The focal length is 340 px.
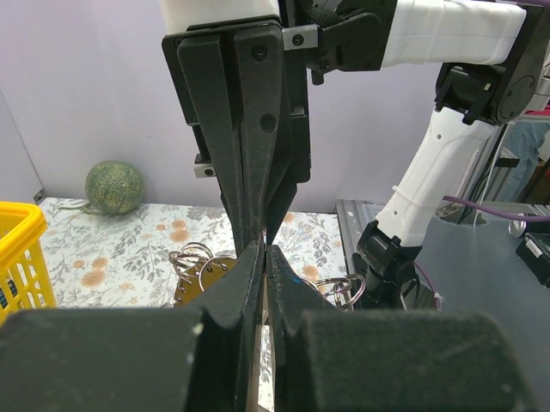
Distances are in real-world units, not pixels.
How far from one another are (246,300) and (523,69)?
42.8 cm

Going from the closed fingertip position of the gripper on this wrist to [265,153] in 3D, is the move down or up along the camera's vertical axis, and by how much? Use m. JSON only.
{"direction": "up", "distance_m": 0.046}

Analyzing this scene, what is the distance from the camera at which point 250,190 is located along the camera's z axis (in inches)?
6.73

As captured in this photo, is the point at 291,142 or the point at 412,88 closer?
the point at 291,142

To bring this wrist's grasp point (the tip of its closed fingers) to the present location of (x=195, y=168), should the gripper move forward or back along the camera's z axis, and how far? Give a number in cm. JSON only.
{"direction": "forward", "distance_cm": 8.4}

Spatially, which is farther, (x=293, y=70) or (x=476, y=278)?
(x=476, y=278)

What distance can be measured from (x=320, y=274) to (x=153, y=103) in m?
0.493

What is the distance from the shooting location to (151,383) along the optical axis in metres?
0.029

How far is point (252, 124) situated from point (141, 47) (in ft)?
1.970

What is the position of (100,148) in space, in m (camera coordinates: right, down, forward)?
(-0.390, -0.140, 0.777)

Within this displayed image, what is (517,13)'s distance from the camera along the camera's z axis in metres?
0.326

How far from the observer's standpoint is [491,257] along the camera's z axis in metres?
0.695

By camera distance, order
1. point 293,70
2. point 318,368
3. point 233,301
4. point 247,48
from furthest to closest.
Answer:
point 293,70 > point 247,48 > point 233,301 > point 318,368

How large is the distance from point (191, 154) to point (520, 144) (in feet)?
5.937

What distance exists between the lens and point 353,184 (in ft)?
2.653

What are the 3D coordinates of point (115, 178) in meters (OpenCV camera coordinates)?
(-0.319, -0.065, 0.701)

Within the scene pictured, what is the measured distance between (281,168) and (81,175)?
0.783 meters

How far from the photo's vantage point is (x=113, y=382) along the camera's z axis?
0.096 feet

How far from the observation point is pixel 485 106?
1.270 feet

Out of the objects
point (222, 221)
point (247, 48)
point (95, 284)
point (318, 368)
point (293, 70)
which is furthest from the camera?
point (222, 221)

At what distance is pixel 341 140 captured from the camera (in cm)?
74.2

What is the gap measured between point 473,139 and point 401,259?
19.4cm

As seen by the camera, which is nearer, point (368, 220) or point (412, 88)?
point (412, 88)

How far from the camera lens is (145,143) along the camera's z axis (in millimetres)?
763

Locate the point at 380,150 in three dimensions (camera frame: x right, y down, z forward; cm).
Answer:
(25.1, -13.1, 75.4)

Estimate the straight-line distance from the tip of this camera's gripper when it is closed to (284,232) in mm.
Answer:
591

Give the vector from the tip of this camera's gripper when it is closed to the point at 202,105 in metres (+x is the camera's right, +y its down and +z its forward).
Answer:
(-0.031, -0.069, 0.017)
